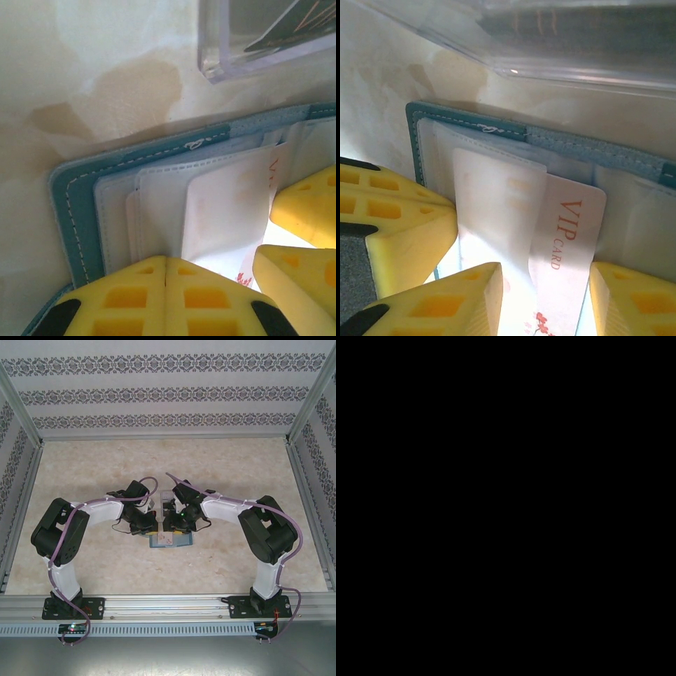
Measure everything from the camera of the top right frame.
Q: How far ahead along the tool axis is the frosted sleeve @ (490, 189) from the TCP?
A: 0.7 in.
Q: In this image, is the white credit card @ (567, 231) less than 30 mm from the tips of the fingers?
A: Yes.
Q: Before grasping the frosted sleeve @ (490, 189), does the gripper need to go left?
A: Yes.
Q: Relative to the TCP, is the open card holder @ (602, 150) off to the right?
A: Yes.
